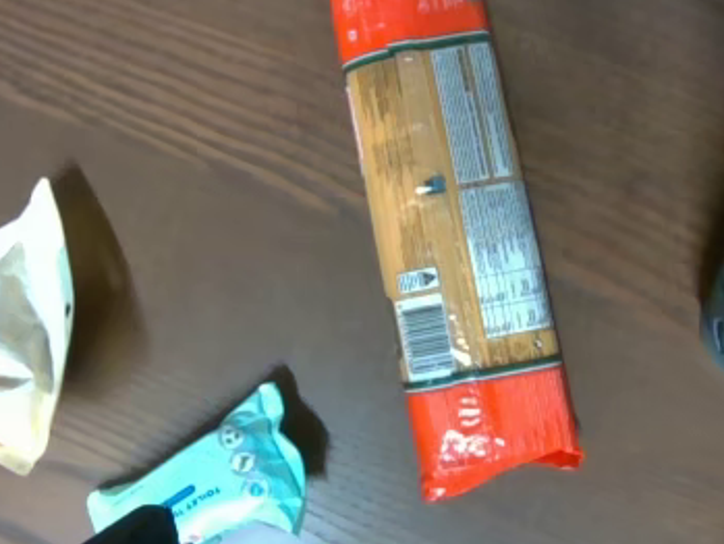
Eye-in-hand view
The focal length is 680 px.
(1) Tell me how far into the scene the point at [42, 391] sits, measured from the camera. Tell me briefly.
Solution: Depth: 34.4 cm.
(2) Can you tell how far the point at [538, 339] is from the camera? Tell me briefly.
Solution: Roughly 35.4 cm from the viewpoint.
(3) Estimate the distance between the camera and the point at [187, 127]. Tell me briefly.
Solution: Maybe 40.6 cm.
(4) How far away does the point at [546, 5] sit from the point where this was shot? Tell me briefly.
Solution: 40.5 cm or so.
